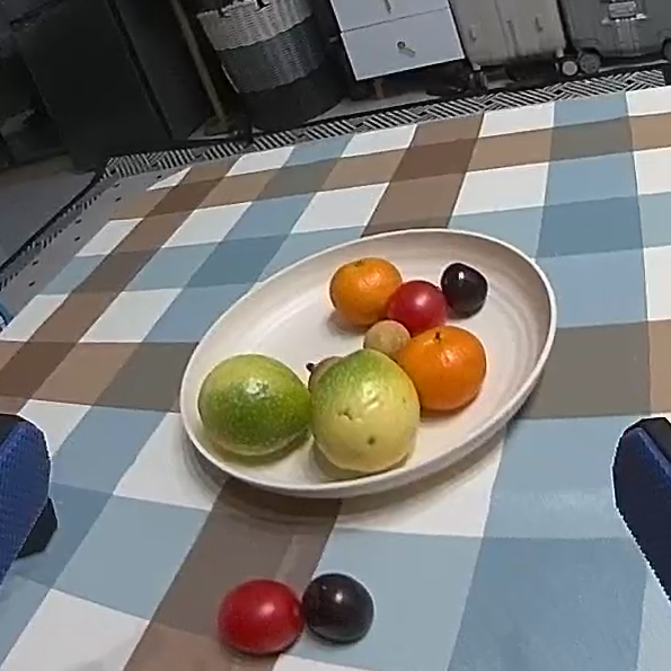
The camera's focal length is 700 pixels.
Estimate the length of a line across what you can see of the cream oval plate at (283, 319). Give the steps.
True size ≈ 19.3 cm
Opposite edges: (193, 445), (549, 286)
Size in pixels = √((549 - 193)² + (445 - 286)²) = 390 px
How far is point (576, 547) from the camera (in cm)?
23.1
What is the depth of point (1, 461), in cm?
9.5
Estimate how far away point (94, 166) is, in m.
2.521
